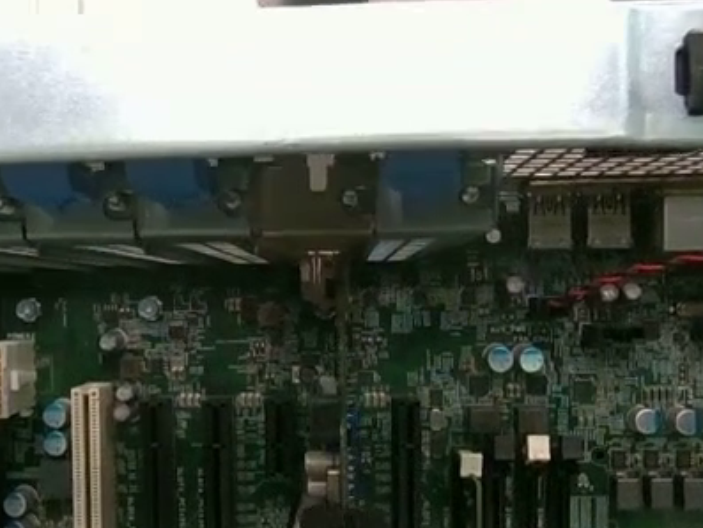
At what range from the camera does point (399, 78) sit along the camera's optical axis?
81 mm

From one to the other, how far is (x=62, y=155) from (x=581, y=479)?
0.199 m

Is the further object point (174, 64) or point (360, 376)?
point (360, 376)

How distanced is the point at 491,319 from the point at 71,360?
0.461 feet

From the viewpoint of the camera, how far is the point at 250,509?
225 mm

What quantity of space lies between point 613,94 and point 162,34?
52 mm

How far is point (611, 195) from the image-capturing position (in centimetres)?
21.4

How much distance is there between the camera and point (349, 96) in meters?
0.081

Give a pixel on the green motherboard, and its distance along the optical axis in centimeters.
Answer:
[631, 403], 22.8 centimeters

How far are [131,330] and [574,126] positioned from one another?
7.15 inches

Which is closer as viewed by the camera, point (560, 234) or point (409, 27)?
point (409, 27)

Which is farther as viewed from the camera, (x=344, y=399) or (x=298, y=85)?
(x=344, y=399)

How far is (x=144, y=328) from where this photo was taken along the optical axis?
0.229 m

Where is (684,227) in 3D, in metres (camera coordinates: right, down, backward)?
(0.094, -0.010, -0.204)

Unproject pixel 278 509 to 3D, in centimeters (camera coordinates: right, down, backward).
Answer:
(-2.4, 8.1, -22.6)

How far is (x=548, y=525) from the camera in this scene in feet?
0.736

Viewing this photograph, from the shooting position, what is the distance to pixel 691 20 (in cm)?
8.3

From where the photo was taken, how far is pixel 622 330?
0.214m
